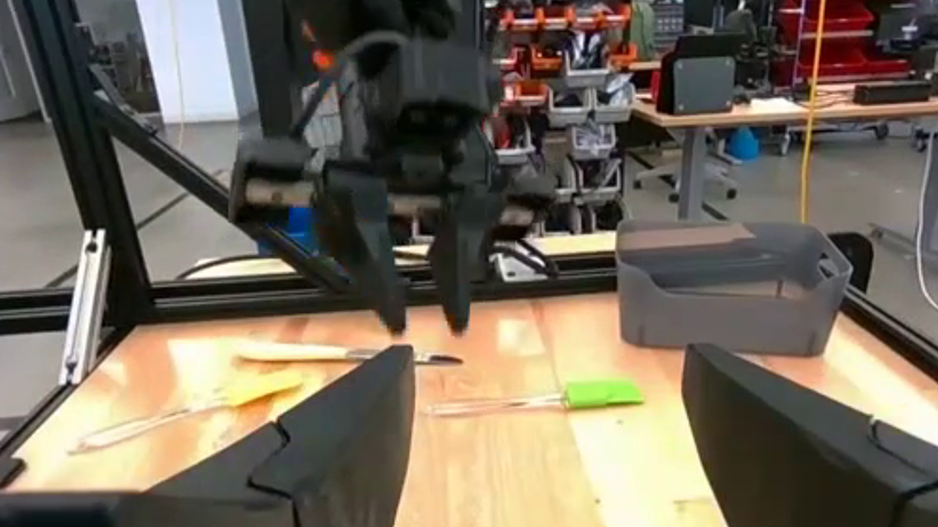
**Question:** Where does the green-headed spatula at pixel (595, 391) sit laterally compared with the fingertips?
**Answer:** right 7.3 cm

**Question:** What's the distance from my viewpoint to the green-headed spatula at pixel (595, 391)?
**Answer:** 48.9 cm

**Question:** Need the vertical delta between the gripper's pointing axis and the green-headed spatula at pixel (595, 391) in tool coordinates.
**Answer:** down 21.0 cm

